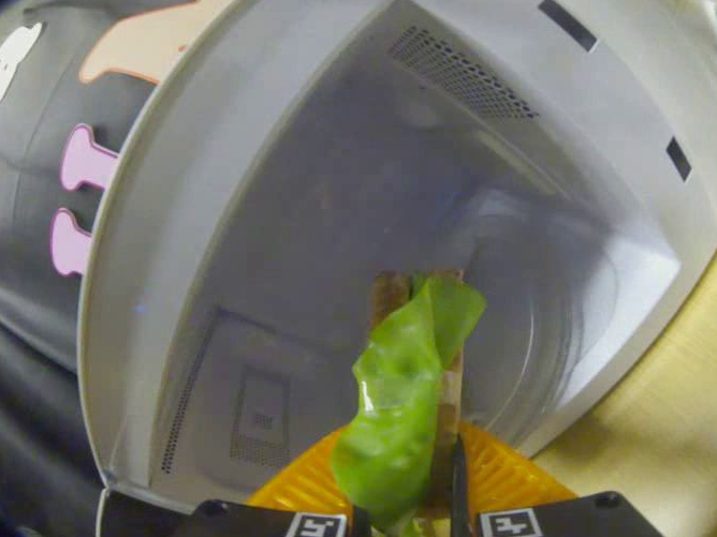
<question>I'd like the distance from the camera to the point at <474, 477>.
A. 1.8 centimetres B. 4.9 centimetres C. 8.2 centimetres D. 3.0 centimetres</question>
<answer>C.</answer>
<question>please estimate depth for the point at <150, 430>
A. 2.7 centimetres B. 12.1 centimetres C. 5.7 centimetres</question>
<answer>B.</answer>
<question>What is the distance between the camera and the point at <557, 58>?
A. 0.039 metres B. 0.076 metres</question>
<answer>B.</answer>
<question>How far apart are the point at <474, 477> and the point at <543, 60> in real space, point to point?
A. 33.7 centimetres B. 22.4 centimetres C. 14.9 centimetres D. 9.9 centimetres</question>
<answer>C.</answer>
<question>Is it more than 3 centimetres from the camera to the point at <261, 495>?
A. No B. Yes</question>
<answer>B.</answer>
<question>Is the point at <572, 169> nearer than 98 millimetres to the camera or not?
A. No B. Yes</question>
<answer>A.</answer>
